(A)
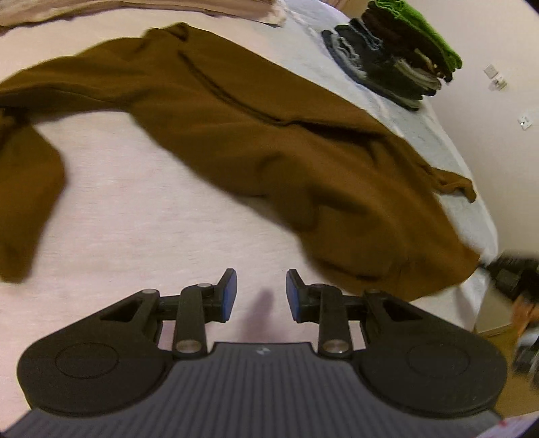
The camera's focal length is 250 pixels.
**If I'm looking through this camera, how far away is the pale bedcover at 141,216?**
Approx. 18.4 cm

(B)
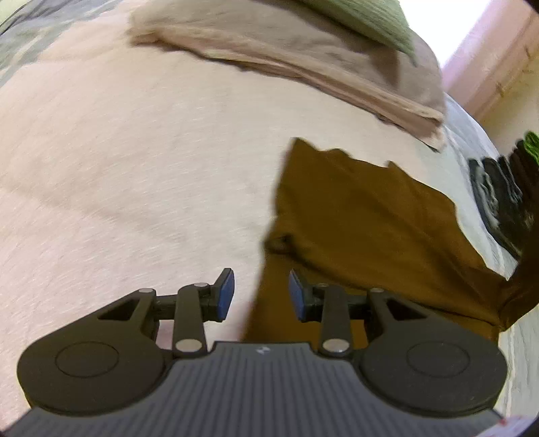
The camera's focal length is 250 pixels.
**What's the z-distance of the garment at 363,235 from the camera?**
Approx. 28.7 cm

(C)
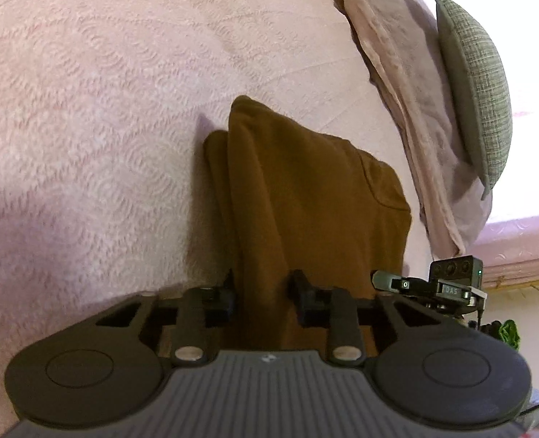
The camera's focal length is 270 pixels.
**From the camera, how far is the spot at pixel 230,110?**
Approx. 16.4 cm

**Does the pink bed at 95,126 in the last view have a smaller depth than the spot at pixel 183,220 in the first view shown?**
Yes

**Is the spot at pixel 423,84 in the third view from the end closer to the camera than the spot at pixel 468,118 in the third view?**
No

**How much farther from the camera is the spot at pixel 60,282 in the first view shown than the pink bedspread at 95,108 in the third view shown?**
3.3 cm

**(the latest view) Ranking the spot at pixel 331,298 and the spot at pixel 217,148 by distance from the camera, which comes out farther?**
The spot at pixel 217,148

